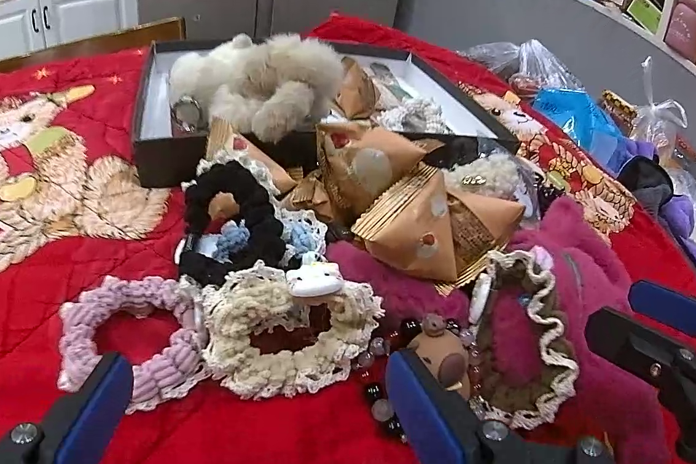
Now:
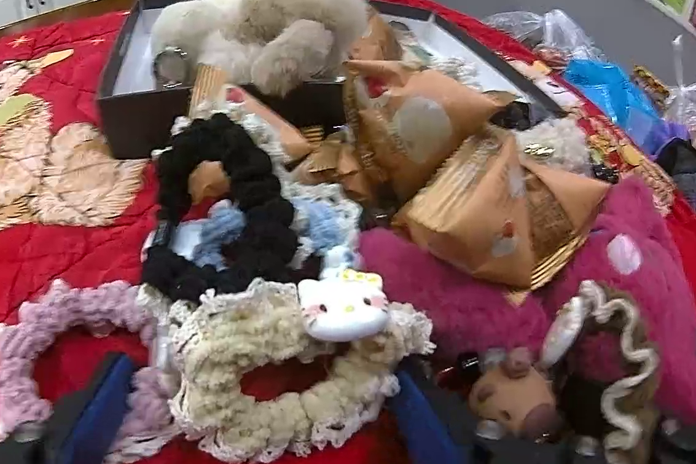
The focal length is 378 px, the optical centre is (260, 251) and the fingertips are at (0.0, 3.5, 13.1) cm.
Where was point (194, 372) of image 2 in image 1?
[220, 324]
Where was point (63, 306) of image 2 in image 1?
[118, 291]
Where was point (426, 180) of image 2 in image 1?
[368, 207]
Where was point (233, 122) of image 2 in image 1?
[242, 166]
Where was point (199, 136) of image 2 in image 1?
[218, 176]
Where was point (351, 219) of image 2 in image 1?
[321, 234]
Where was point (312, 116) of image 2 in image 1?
[296, 157]
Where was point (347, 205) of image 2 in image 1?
[318, 225]
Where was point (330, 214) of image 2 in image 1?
[306, 230]
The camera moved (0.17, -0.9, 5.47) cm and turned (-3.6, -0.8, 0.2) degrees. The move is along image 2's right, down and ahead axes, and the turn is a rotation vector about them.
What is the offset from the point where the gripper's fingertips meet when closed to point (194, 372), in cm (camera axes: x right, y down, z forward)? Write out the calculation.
In image 1: (220, 324)
Lens distortion: small
Without the rotation = (220, 324) rotated by (3.6, 0.8, -0.2) degrees = (226, 300)
Shift in y = 300 - 372 = -72 px
Pixels from centre = 300 - 251 = 49 px
Depth = (focal length * move down - pixels from centre * move ahead) / shift = (378 * (-0.9) - 49 * 5.47) / (-72) = (-340.2 - 268.03) / (-72) = -608.23 / (-72) = 8.4 cm
Right of the camera: about -1.6 cm
Down from the camera: about 2.8 cm
Offset = (right, down, depth) - fingertips = (-1.6, 2.8, 8.4) - (0.0, 3.5, 13.1) = (-1.6, -0.7, -4.7) cm
If I closed now, would that point be between the fingertips? no
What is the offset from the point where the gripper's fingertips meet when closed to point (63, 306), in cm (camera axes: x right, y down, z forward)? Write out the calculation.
In image 1: (118, 291)
Lens distortion: too large to triangulate
Depth: about 11.1 cm
Right of the camera: about -6.5 cm
Down from the camera: about 1.8 cm
Offset = (right, down, depth) - fingertips = (-6.5, 1.8, 11.1) - (0.0, 3.5, 13.1) = (-6.5, -1.7, -2.0) cm
If I closed now, would that point be between the fingertips? no
